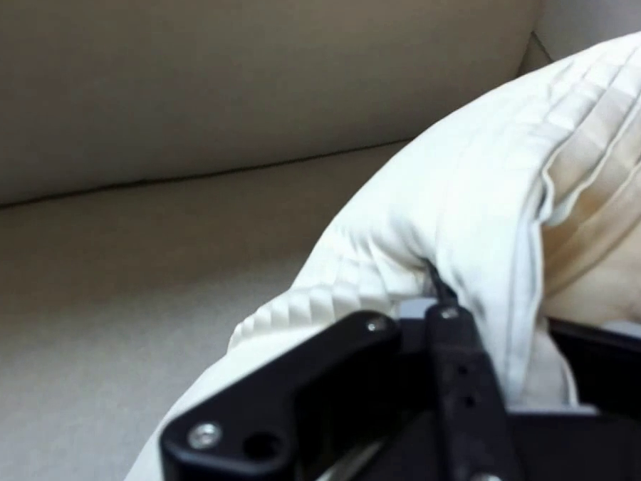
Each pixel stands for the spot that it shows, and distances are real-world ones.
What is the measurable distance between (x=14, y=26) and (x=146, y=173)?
185 millimetres

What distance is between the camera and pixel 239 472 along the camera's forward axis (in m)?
0.084

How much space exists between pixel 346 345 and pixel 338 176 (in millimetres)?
505

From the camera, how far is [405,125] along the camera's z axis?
628 millimetres

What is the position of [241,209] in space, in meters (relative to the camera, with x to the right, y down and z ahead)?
(-0.084, -0.033, 0.562)

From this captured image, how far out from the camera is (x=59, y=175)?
19.72 inches

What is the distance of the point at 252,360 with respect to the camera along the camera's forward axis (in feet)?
0.481

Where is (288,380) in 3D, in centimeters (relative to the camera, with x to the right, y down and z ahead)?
(-0.6, 2.7, 10.0)

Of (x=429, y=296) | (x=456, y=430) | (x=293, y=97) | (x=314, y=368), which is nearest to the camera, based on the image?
(x=456, y=430)

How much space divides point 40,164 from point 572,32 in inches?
23.00

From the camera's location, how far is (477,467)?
0.231ft

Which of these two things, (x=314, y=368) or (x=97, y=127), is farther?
(x=97, y=127)

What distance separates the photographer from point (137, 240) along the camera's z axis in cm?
52.4

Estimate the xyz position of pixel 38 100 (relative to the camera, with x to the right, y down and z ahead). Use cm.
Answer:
(-22.4, -11.2, 43.1)

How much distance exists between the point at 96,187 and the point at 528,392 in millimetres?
512

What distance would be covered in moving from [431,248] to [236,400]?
69mm

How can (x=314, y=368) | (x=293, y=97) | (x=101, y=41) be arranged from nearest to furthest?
(x=314, y=368) → (x=101, y=41) → (x=293, y=97)

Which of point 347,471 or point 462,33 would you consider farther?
point 462,33

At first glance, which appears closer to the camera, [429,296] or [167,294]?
[429,296]

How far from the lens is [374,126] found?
60.6 centimetres

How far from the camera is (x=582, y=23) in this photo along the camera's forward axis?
597mm

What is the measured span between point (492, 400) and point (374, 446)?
0.137 ft

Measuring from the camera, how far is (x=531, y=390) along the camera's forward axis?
104mm
